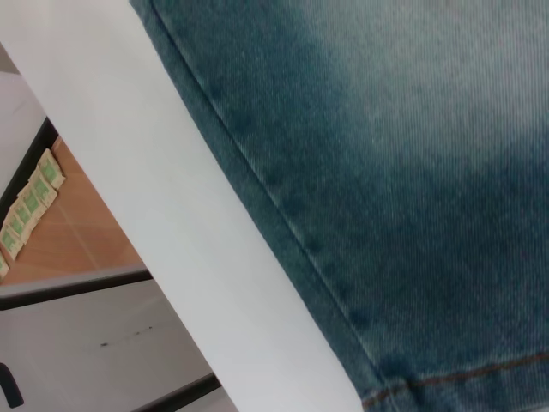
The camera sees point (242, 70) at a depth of 23.6 cm.
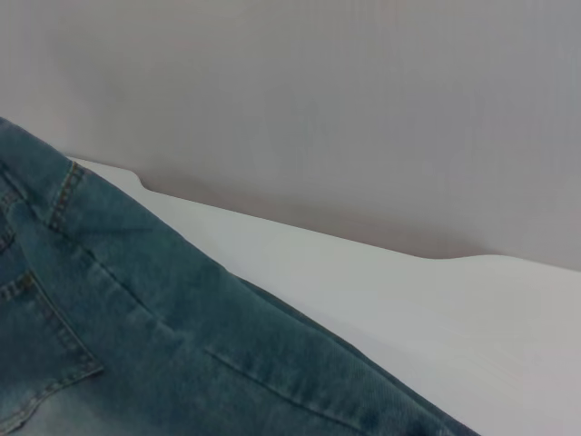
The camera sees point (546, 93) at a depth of 31.9 cm.
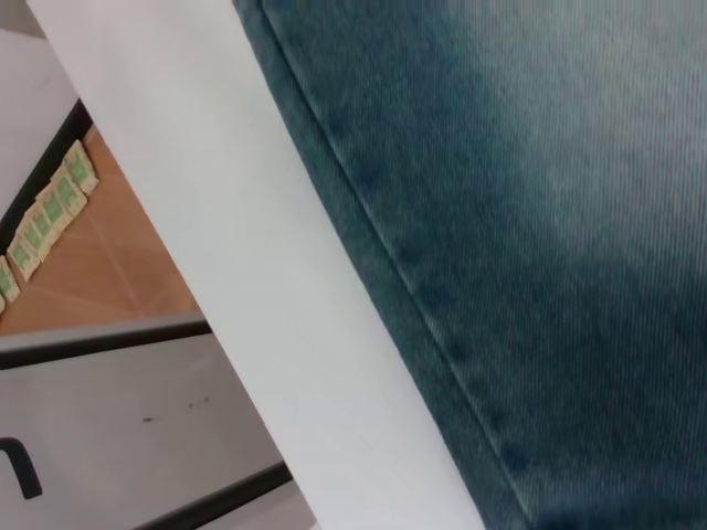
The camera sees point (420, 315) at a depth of 21.4 cm.
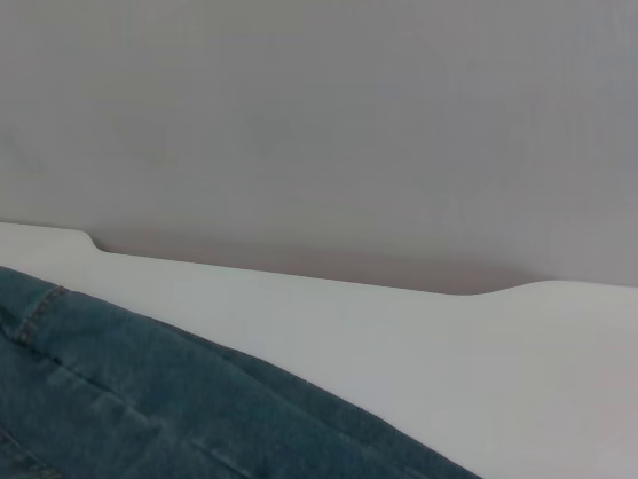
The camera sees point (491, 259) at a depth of 41.3 cm.
